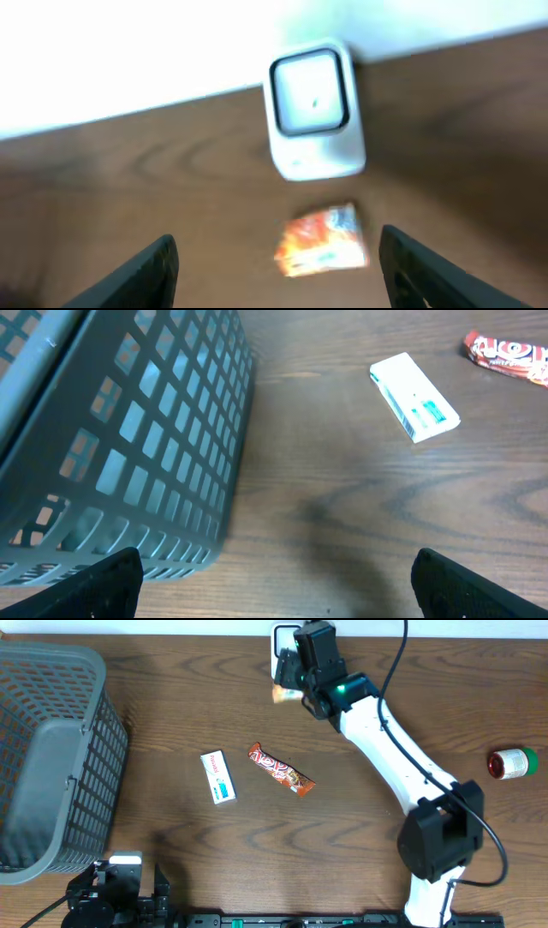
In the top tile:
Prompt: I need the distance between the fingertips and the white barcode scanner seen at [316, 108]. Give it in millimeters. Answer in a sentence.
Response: The white barcode scanner seen at [316, 108] sits 199 mm from the gripper's fingertips.

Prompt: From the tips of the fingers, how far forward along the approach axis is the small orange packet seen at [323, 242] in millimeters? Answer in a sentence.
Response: In the gripper's forward direction, the gap from the tips to the small orange packet seen at [323, 242] measures 147 mm.

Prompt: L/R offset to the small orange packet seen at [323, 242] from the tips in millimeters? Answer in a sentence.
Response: Measured left/right from the fingertips, the small orange packet seen at [323, 242] sits 52 mm right.

